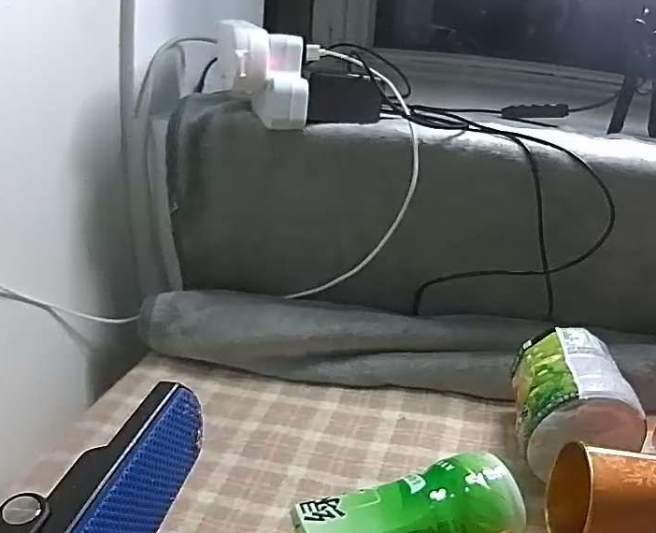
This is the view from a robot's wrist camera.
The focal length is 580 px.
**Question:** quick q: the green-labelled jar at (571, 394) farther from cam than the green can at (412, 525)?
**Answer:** yep

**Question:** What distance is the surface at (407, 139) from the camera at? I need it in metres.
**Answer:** 0.442 metres

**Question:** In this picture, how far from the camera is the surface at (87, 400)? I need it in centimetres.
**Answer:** 50.6 centimetres

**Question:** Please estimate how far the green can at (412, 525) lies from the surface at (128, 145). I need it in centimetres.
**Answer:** 41.6 centimetres

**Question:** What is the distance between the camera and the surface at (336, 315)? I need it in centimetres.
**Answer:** 47.8 centimetres

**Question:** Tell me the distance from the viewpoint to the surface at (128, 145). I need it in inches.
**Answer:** 20.4 inches

